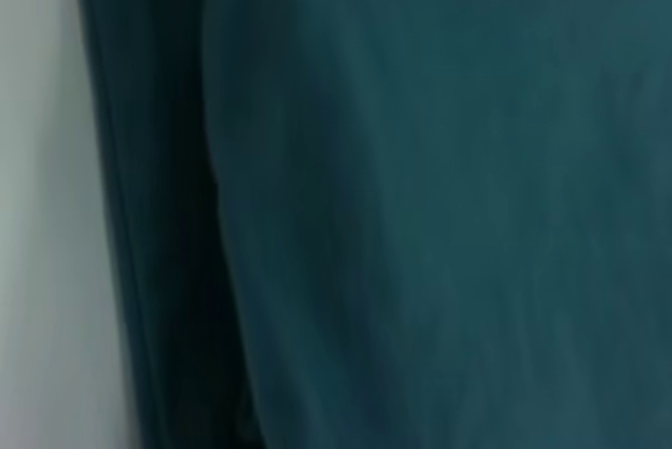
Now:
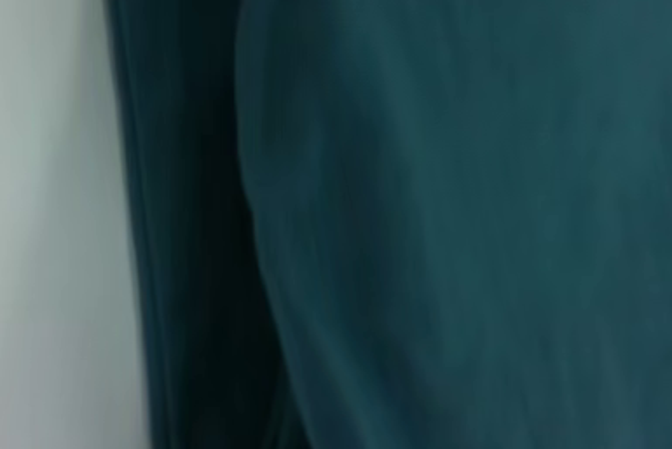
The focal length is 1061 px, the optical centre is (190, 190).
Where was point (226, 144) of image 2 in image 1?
[198, 124]
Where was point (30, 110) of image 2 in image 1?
[7, 92]
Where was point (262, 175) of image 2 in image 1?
[235, 150]
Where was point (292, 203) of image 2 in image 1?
[265, 176]
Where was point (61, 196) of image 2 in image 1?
[40, 175]
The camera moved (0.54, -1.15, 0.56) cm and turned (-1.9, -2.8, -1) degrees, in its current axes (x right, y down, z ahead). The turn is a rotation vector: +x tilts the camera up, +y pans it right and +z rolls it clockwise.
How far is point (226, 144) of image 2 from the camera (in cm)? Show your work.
In image 1: (198, 124)
Lens distortion: small
With the camera's turn undone = (198, 124) rotated by (1.9, 2.8, 1) degrees = (251, 89)
Parallax in y = 89 - 144 = -55 px
Pixels from centre = 89 - 190 = -101 px
Depth = (focal length × move down - pixels from centre × move ahead) / parallax = (1061 × (-1.15) - (-101) × 0.56) / (-55) = (-1220.15 - (-56.56)) / (-55) = -1163.59 / (-55) = 21.2 cm
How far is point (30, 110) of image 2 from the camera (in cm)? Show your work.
In image 1: (7, 92)
Lens distortion: small
With the camera's turn undone = (7, 92) rotated by (1.9, 2.8, 1) degrees = (61, 54)
Parallax in y = 54 - 110 = -56 px
Pixels from centre = 54 - 190 = -136 px
Depth = (focal length × move down - pixels from centre × move ahead) / parallax = (1061 × (-1.15) - (-136) × 0.56) / (-56) = (-1220.15 - (-76.16)) / (-56) = -1143.99 / (-56) = 20.4 cm
